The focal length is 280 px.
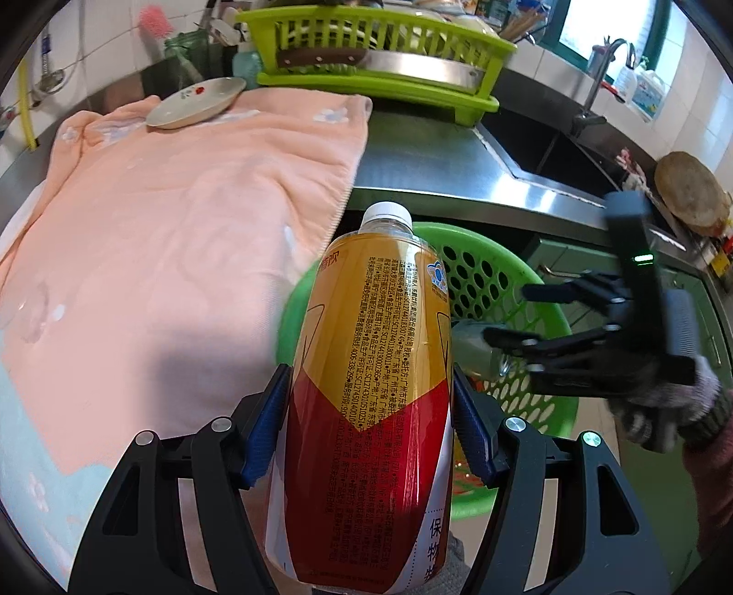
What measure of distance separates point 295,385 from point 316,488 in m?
0.038

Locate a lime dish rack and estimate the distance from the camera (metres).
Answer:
(385,84), 0.320 metres

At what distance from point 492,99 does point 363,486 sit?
1.703 ft

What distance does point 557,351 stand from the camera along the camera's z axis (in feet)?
0.510

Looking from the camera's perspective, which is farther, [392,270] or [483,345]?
[483,345]

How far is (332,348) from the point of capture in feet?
0.306

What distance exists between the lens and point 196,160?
244mm

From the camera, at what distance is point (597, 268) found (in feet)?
1.274

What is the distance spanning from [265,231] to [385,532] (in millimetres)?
204

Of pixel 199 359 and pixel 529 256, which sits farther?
pixel 529 256

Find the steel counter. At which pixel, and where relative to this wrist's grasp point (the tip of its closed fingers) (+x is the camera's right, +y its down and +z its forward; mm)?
(435, 165), offset (79, -188, 171)

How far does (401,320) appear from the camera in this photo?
9.8 centimetres

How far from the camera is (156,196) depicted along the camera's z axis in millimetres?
210

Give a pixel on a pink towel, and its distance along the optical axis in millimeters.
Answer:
[183,206], 205 millimeters

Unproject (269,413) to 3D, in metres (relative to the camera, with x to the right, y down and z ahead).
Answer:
(-0.033, 0.040, 0.084)

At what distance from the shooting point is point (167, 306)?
155mm

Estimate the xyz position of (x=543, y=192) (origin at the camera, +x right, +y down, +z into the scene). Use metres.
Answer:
(0.240, -0.141, 0.316)

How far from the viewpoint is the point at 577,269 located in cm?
38.8

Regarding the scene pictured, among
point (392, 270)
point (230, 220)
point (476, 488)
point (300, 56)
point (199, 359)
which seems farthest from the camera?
point (300, 56)

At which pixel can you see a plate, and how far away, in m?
(195,103), 0.337 m

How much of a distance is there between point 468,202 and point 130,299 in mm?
323

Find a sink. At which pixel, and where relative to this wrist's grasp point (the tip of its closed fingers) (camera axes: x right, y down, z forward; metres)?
(549,151), offset (0.548, -0.470, 0.514)

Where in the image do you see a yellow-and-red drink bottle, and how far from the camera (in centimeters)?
[376, 366], 8.9 centimeters
